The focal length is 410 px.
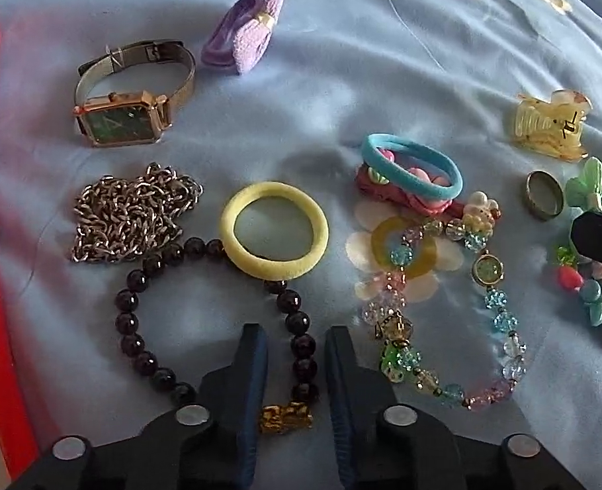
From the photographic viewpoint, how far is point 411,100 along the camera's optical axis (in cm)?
17.4

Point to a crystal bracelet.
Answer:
(445, 330)

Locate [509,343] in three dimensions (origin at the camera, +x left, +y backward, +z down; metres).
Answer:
(-0.072, -0.125, 0.034)

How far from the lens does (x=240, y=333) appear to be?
0.123 meters

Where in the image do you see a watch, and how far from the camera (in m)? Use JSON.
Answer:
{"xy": [121, 110], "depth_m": 0.142}

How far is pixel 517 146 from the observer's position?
0.173m

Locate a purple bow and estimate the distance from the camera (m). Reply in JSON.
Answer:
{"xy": [243, 28], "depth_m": 0.151}

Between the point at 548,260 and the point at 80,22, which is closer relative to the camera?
the point at 548,260

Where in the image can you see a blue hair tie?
(413, 165)

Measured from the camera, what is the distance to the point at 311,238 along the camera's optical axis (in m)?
0.141

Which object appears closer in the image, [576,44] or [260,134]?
[260,134]

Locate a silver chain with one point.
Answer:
(128,211)

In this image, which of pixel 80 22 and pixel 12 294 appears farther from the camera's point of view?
pixel 80 22

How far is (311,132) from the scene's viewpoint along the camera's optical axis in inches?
6.36

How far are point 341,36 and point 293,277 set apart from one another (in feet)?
0.433

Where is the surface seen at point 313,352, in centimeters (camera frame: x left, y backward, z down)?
(-0.4, -12.1, 3.3)

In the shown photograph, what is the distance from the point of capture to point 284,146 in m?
0.157

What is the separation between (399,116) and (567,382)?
0.426ft

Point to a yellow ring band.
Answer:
(276,231)

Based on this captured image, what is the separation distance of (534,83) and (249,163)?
0.176 metres

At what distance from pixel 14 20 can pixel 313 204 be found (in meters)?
0.218

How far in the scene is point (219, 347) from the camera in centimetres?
12.0

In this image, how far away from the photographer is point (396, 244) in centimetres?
14.5
